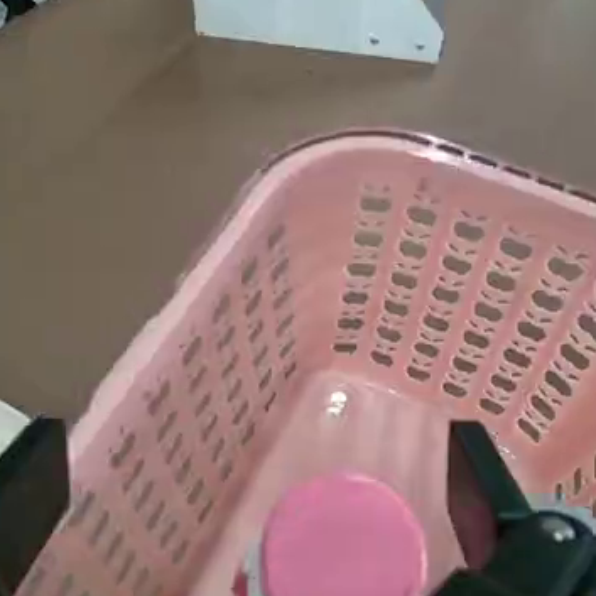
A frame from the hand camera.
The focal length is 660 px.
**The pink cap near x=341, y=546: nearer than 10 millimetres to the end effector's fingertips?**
nope

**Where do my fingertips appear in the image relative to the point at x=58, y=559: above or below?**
above

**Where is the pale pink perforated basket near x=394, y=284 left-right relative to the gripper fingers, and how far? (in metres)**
right by 0.054 metres

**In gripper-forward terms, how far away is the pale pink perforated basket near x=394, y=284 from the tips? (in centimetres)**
18.3 centimetres

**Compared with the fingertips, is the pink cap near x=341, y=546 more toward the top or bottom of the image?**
bottom

